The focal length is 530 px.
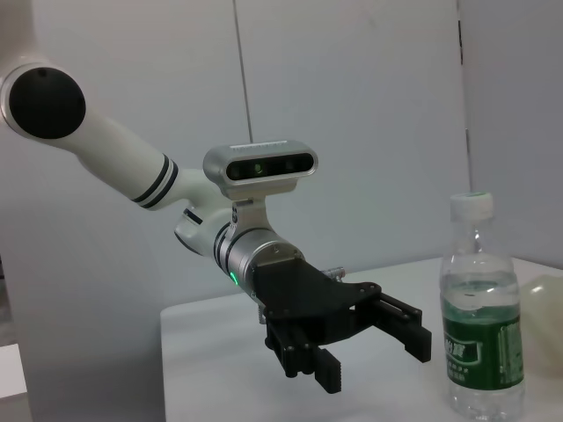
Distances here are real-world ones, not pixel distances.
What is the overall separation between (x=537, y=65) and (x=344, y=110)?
0.30 m

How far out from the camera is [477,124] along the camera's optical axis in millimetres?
954

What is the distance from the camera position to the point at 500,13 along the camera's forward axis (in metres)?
0.86

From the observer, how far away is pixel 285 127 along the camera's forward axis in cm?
88.9

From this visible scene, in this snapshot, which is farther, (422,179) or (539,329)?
(422,179)

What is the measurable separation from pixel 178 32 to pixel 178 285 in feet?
1.31

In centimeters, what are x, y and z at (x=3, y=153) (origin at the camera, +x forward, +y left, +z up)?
(77.8, 41.0, 8.5)

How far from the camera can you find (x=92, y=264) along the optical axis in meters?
0.83

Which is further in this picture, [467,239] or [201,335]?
[201,335]

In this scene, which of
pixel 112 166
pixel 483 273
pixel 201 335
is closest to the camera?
pixel 483 273

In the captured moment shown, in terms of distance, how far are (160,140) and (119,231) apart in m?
0.16

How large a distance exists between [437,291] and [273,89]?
0.41m

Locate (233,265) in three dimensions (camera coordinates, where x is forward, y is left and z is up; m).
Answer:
(0.470, 0.048, -0.047)

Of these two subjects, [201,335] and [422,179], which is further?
[422,179]

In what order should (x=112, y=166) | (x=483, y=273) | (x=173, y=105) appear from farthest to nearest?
1. (x=173, y=105)
2. (x=112, y=166)
3. (x=483, y=273)

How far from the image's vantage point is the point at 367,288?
0.40m

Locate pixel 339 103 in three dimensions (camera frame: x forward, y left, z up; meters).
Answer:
(0.908, -0.089, 0.186)

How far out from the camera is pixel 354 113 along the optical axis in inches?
36.11

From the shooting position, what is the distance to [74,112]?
0.46 m

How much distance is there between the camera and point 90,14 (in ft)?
2.59

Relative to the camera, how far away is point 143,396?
2.874 feet

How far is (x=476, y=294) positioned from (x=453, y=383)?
8.0 cm

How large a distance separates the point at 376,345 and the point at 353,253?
34.8cm
